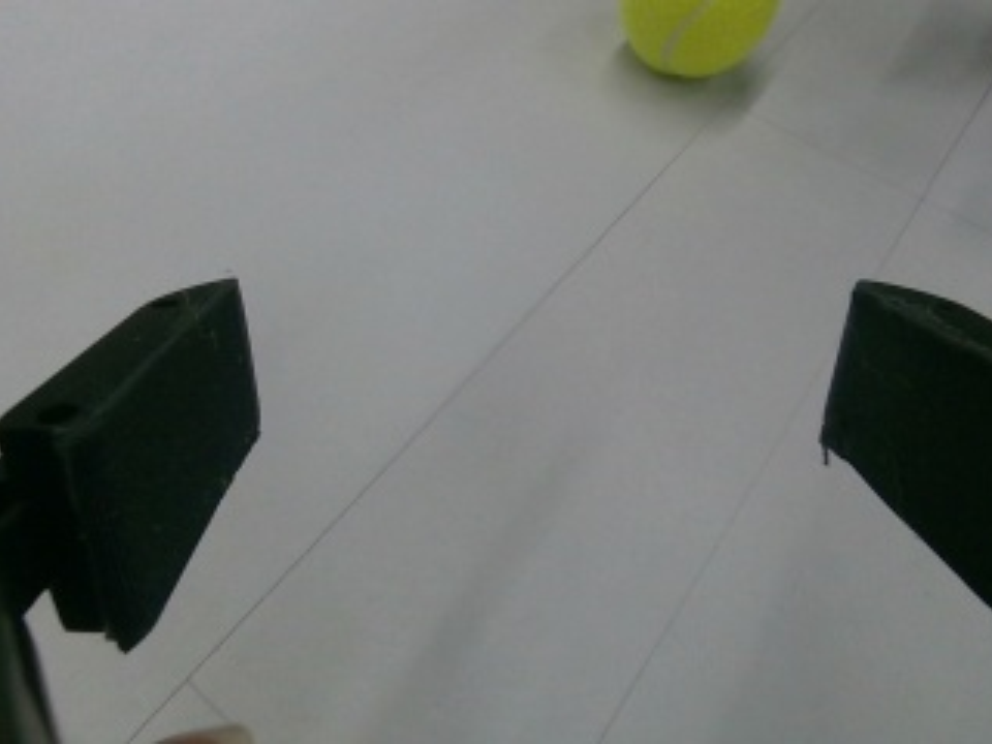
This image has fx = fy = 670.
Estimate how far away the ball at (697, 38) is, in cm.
27.5
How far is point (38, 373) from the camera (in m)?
0.207
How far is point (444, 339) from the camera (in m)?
0.225
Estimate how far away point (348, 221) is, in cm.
25.1
